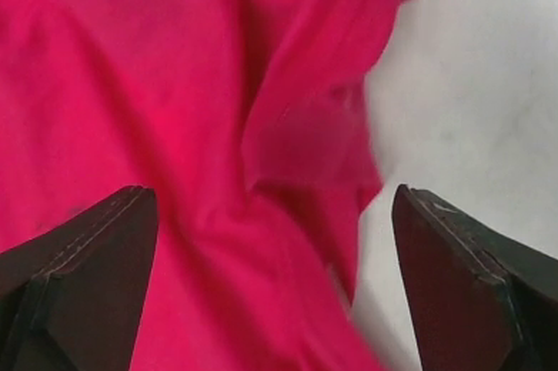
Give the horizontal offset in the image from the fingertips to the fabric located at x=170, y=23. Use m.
About 0.034 metres to the left.
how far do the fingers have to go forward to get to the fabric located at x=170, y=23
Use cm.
7.1 centimetres.
